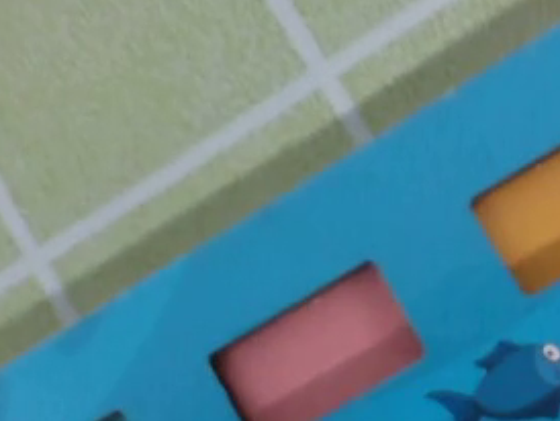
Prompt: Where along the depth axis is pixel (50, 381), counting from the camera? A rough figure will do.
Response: It's roughly 0.17 m from the lens.

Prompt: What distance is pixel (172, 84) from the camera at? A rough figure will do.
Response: Somewhere near 0.19 m.

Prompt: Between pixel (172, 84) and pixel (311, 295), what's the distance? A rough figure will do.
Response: Around 0.04 m.

